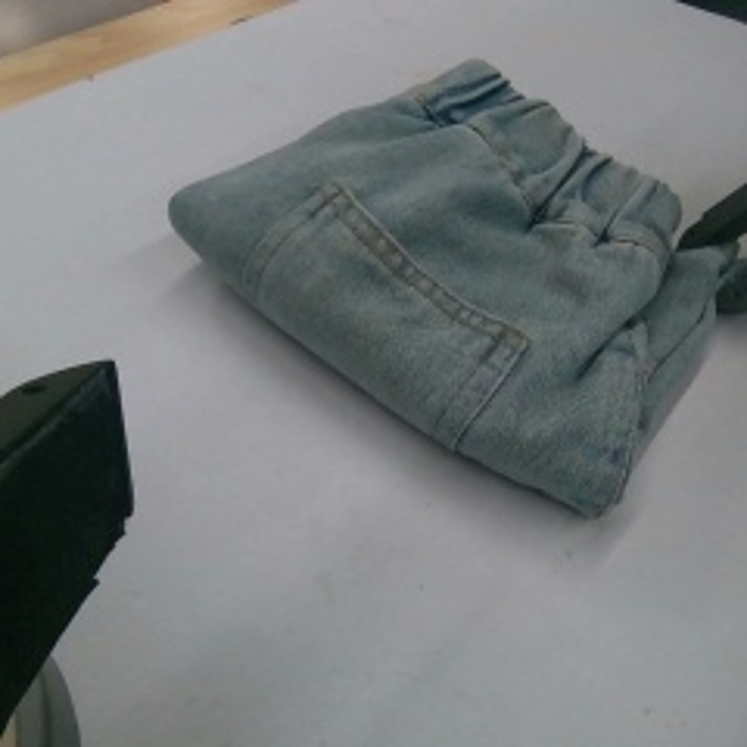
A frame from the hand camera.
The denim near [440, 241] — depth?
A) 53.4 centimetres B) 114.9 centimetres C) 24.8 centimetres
C
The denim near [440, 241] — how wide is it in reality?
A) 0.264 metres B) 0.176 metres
B
